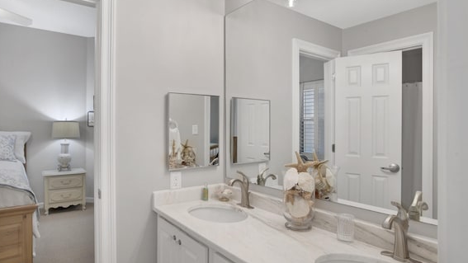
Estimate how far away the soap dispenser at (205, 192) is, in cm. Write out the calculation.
Edge pixels: (206, 183), (204, 200)
Actual size ≈ 12.1 cm
Size in pixels = √((206 - 204)² + (200 - 183)²) = 17 px
Focal length ≈ 290 px
Distance from the camera = focal length · actual size / size in pixels = 290 · 12.1 / 17 = 206.4 cm
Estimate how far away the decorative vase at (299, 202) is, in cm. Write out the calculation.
Edge pixels: (297, 168), (297, 230)
Actual size ≈ 30.4 cm
Size in pixels = 230 - 168 = 62 px
Distance from the camera = focal length · actual size / size in pixels = 290 · 30.4 / 62 = 142.2 cm
